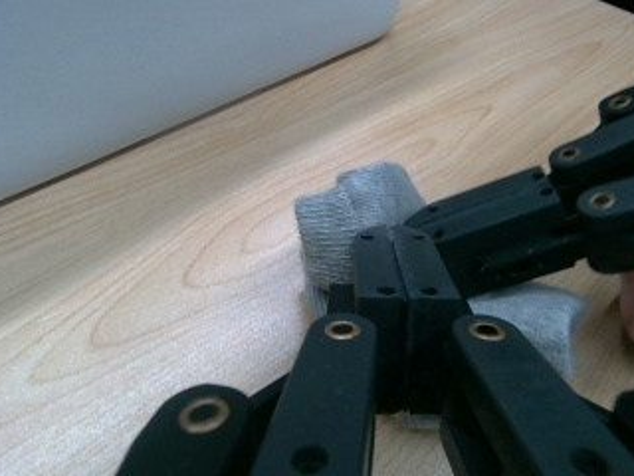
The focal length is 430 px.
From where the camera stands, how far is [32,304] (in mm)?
129

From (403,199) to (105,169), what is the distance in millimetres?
118

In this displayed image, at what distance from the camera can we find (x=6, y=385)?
0.11 metres

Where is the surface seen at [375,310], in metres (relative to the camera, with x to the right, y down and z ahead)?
(0.009, 0.012, 0.068)

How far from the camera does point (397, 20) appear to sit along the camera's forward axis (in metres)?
0.28

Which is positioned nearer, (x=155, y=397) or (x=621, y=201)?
(x=621, y=201)

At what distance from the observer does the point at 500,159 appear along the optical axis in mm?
190

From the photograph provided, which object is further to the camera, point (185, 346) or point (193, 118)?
point (193, 118)

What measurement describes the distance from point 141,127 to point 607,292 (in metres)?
0.18

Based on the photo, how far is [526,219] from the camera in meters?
0.09

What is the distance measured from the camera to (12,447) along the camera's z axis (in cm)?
10.5

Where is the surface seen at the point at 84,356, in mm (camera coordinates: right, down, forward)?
(-63, 32, 120)

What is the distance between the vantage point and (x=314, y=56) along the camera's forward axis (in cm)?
21.5

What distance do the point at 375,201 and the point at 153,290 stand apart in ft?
0.25

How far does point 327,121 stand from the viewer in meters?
0.20

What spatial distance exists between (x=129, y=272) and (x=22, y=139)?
0.178 feet

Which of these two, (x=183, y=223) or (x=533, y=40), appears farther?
(x=533, y=40)

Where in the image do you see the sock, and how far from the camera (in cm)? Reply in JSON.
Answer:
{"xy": [359, 209], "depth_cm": 10.0}
